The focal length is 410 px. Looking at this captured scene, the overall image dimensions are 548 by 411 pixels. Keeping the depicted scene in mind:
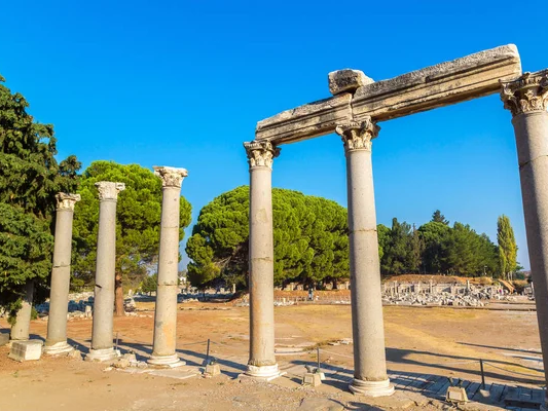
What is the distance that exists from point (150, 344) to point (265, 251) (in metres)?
10.4

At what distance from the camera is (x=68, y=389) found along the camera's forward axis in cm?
938

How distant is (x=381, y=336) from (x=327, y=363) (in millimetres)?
5249

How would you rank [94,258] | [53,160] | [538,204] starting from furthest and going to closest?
[94,258] > [53,160] > [538,204]

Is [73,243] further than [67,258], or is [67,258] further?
[73,243]

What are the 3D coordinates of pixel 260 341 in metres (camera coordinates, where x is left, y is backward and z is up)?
(0.32, -9.79, -3.29)

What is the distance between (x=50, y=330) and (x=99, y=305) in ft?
7.99

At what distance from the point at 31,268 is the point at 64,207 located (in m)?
2.37

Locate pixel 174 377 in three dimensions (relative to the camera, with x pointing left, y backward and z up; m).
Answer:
(2.50, -10.23, -4.33)

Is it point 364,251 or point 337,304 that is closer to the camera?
point 364,251

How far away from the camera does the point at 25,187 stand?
15.1 metres

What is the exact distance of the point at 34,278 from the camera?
15215 millimetres

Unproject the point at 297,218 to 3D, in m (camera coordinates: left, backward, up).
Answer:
(-2.45, -41.76, -1.32)

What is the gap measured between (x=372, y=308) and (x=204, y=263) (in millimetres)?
31115

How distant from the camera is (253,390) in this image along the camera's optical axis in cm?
876

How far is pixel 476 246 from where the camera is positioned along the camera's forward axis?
70242 millimetres

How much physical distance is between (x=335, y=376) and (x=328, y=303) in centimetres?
2958

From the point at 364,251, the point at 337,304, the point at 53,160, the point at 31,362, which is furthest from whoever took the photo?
the point at 337,304

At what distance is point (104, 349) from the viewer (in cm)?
1271

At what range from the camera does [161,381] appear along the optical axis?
9.85 m

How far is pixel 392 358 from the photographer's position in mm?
13823

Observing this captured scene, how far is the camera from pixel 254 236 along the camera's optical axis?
33.6 feet

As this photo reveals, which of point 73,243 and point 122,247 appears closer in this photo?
point 73,243
